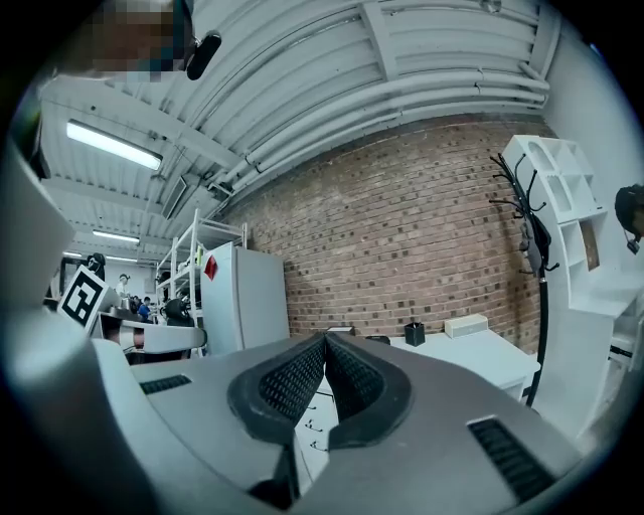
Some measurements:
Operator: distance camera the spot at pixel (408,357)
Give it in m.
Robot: 0.068 metres
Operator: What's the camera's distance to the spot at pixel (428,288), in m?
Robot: 0.918 metres
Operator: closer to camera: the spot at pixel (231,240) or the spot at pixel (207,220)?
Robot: The spot at pixel (207,220)
